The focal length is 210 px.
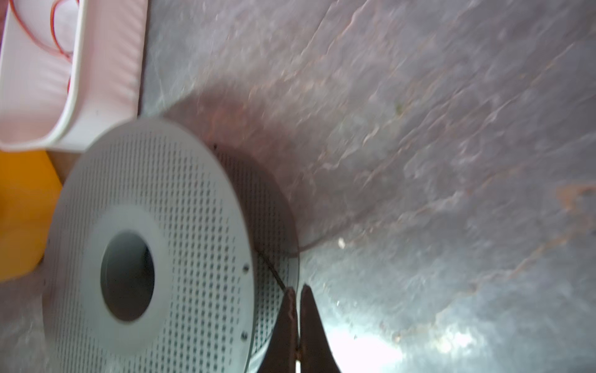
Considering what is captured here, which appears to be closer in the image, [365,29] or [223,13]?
[365,29]

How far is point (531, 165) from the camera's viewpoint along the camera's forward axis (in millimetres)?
121

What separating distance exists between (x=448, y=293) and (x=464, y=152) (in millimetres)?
82

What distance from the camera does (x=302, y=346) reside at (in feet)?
0.209

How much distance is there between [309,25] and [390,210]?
0.158m

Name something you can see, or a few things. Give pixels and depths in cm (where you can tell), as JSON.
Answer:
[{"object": "thin black wire", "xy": [271, 270]}, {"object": "grey spool", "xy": [193, 209], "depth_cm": 12.1}]

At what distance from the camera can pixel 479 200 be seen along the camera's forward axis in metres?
0.128

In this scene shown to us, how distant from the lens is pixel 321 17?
177 mm

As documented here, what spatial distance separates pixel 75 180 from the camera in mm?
166

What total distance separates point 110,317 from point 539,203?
0.883 ft

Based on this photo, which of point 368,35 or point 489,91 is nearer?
point 489,91

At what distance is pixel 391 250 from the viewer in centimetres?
14.2

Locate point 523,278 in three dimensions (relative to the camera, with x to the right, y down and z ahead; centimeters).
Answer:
(12.9, 5.1, 11.7)

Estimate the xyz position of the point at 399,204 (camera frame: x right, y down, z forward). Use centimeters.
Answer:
(7.2, 1.5, 14.3)

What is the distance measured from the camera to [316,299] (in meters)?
0.157

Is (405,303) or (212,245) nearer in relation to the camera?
(212,245)

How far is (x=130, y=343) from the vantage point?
12.8cm

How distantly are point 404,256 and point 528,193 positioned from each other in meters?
0.076
